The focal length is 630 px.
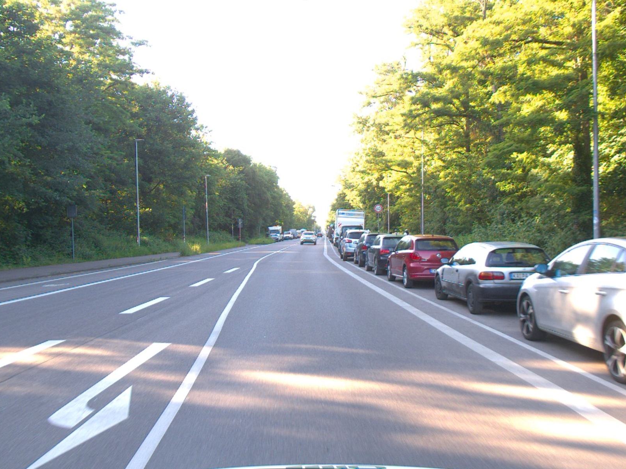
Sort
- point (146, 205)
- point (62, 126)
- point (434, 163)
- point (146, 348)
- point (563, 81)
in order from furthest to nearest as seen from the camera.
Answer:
point (146, 205)
point (434, 163)
point (62, 126)
point (563, 81)
point (146, 348)

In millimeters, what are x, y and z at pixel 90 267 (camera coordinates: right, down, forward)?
(-10750, 1540, 30422)

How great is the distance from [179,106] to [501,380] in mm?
56594

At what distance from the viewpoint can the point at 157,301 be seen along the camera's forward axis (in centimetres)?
1380

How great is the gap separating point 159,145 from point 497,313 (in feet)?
157

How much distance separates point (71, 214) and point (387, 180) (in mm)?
39425

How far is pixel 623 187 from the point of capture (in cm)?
2117

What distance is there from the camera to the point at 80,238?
1515 inches

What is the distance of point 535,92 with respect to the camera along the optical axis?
19.6 m

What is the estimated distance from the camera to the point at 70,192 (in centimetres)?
3087

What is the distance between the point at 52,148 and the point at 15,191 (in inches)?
130

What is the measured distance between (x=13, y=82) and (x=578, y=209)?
25.0m

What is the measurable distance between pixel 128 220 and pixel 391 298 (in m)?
45.3

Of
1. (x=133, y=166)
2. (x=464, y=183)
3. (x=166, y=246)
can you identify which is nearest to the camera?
(x=464, y=183)

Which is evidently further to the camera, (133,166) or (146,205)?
(146,205)

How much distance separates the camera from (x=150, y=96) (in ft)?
189

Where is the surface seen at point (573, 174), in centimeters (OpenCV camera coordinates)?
(893, -195, 2183)

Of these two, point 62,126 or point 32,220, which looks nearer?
point 62,126

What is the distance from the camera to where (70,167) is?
33073 mm

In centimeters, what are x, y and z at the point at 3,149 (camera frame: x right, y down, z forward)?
(-1185, -311, 2400)

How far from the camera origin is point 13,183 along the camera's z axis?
2955 centimetres

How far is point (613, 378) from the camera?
22.2 feet

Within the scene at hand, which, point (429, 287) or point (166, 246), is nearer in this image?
point (429, 287)
